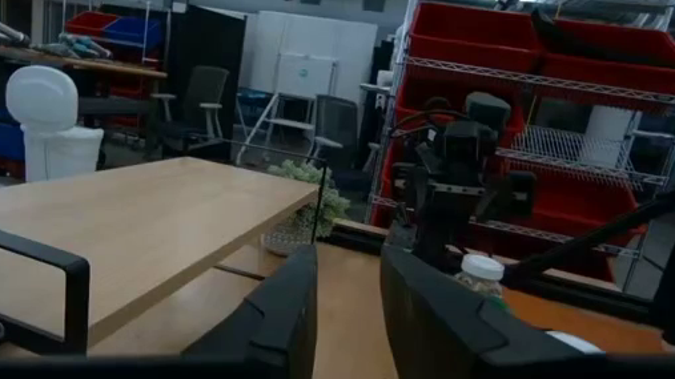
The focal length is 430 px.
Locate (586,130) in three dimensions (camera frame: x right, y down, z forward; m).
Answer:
(1.273, -0.300, 2.285)

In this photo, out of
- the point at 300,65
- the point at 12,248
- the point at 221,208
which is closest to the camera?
the point at 12,248

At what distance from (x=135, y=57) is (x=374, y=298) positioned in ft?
14.853

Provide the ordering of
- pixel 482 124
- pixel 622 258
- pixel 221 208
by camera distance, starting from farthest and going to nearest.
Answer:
pixel 622 258 → pixel 482 124 → pixel 221 208

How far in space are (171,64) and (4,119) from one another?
1628mm

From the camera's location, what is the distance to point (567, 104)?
7.540ft

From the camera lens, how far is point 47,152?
7.827 ft

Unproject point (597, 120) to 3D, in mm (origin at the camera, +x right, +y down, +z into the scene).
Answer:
(1289, -345, 2221)

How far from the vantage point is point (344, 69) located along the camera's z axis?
4919mm

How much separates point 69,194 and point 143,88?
4.065 metres

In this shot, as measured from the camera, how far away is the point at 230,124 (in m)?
4.194

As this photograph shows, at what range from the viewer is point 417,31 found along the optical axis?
2068mm

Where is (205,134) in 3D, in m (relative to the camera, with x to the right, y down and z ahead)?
(-1.189, -0.490, 3.810)

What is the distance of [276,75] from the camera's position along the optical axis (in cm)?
495.2

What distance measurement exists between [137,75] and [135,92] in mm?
199

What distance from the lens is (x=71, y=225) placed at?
26.9 cm

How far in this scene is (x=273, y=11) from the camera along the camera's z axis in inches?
190.27

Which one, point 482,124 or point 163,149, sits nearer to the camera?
point 482,124

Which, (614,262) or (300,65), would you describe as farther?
(300,65)

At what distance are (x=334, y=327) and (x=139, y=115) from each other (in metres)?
3.784

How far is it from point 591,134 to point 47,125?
291.0 centimetres

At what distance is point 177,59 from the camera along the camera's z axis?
395.8cm

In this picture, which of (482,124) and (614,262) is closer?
(482,124)
